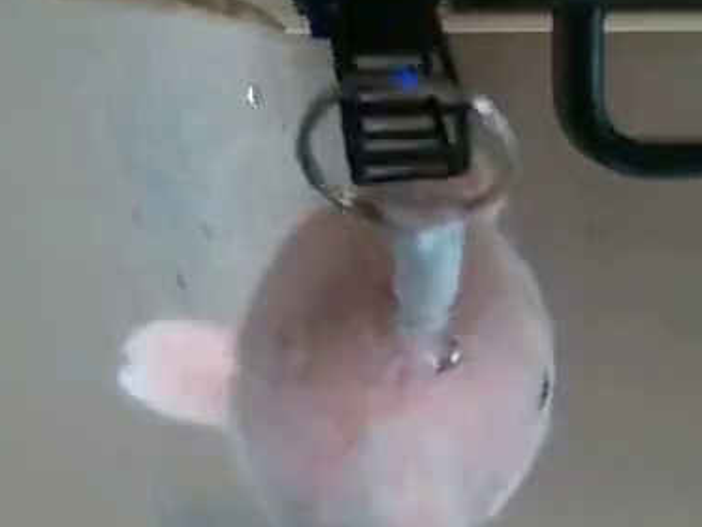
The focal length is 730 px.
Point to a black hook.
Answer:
(382, 25)

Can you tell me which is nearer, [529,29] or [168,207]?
[529,29]

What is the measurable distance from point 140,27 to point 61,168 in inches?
3.09

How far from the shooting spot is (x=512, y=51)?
0.369 metres

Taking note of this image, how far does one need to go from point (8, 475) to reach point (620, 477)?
36.2 centimetres

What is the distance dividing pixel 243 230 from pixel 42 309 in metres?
0.113

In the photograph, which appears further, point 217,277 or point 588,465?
point 588,465

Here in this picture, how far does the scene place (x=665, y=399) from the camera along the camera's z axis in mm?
421

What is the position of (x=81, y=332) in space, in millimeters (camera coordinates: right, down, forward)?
(-141, 38, 405)

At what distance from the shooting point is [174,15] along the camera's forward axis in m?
0.364

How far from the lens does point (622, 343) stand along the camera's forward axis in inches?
16.17

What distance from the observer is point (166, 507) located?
43.4 centimetres

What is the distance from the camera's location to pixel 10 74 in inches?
14.61

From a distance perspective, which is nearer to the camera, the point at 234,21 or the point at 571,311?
the point at 234,21

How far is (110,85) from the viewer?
1.223 feet

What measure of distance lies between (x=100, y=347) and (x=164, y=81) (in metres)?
0.143

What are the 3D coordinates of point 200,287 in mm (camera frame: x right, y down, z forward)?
(-78, 14, 399)

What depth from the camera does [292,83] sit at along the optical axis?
373 mm
